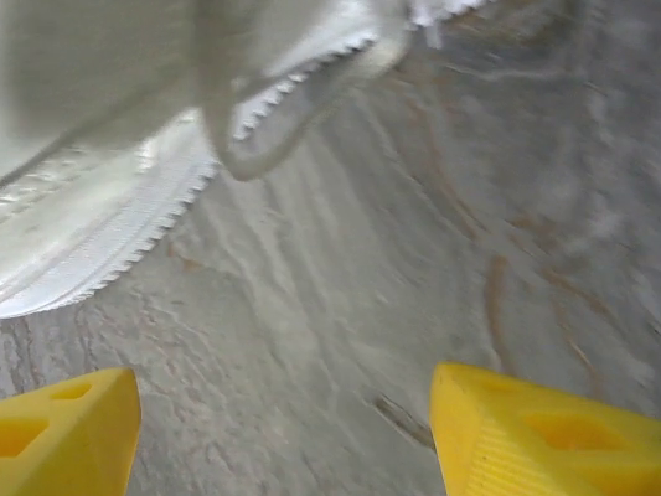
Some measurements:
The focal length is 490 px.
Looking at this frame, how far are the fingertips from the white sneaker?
76 mm
